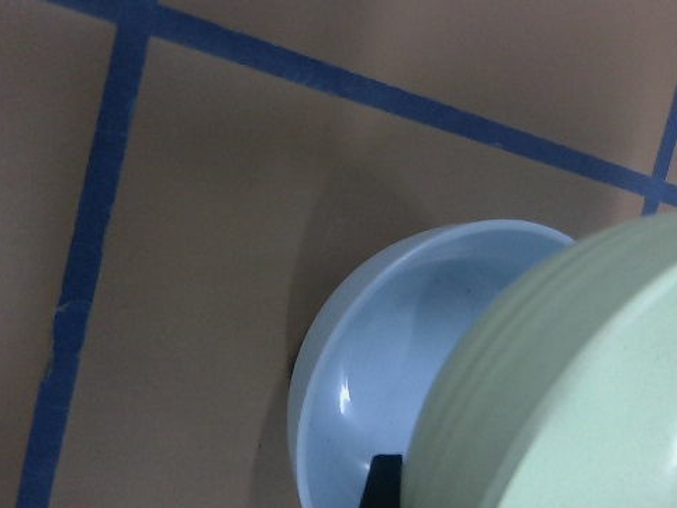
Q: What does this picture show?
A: A pale green bowl partly covers a light blue bowl on a brownish surface marked with crossing blue lines.
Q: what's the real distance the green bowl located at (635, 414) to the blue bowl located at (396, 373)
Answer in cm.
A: 10.7
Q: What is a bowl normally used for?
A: A bowl is normally used for holding or serving food.
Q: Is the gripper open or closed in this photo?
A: It isn't possible to tell, because only a small dark part that may be the gripper is visible.
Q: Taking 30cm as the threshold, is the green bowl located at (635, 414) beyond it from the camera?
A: No
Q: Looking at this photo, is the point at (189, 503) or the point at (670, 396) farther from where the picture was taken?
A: point at (189, 503)
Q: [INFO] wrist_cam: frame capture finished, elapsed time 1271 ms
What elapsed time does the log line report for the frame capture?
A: The log line reports an elapsed time of 1271 ms.
